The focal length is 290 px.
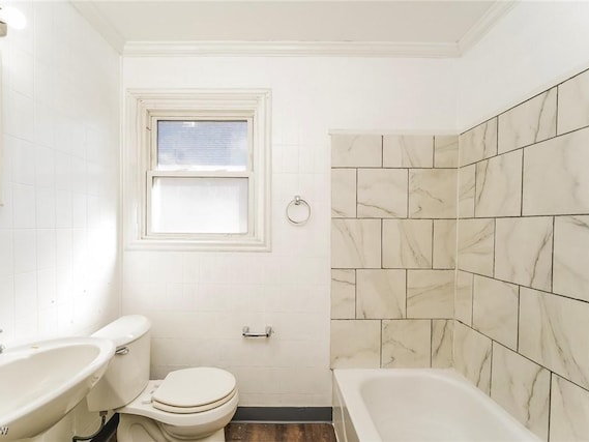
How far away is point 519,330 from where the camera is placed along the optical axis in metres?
1.35

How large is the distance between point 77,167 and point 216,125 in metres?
0.85

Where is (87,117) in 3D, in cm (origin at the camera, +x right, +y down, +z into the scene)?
(-108, -54, 147)

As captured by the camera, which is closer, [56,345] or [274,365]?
[56,345]

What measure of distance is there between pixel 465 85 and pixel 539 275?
3.82 feet

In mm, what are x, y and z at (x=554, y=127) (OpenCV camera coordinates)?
(1020, -367, 1194)

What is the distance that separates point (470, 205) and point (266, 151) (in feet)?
4.06

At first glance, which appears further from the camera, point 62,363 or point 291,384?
point 291,384

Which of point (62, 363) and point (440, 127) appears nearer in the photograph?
point (62, 363)

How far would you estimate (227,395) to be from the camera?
1.42 metres

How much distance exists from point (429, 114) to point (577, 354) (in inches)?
54.0

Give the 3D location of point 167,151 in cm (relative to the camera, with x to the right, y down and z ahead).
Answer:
(-86, -46, 191)

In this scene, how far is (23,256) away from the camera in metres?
1.11

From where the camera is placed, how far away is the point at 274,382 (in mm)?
1814

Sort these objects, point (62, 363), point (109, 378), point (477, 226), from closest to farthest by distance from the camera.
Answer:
point (62, 363) < point (109, 378) < point (477, 226)

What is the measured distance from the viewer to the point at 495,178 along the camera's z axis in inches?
60.2

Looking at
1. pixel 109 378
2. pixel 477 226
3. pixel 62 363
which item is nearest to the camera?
pixel 62 363

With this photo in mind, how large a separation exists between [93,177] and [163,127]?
0.59m

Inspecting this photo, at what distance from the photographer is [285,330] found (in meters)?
1.82

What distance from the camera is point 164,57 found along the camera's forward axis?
1779mm

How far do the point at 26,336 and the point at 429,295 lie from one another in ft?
6.69

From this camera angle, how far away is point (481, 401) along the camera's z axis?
1531mm

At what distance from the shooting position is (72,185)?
53.9 inches
